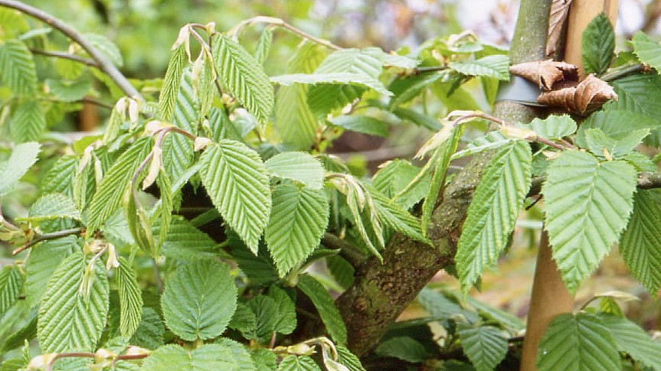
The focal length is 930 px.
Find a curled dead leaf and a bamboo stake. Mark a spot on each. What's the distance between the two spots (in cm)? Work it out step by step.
Curled dead leaf: at (580, 96), depth ≈ 52.8 cm
Bamboo stake: at (548, 298), depth ≈ 57.7 cm
Difference across the image ≈ 11.8 cm
Depth difference = 57.7 - 52.8 = 4.9 cm
Distance = sqrt(difference across the image^2 + depth difference^2) = sqrt(11.8^2 + 4.9^2) = 12.8 cm
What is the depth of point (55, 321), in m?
0.468
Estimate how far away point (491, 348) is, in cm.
58.5
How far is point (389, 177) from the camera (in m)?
0.557
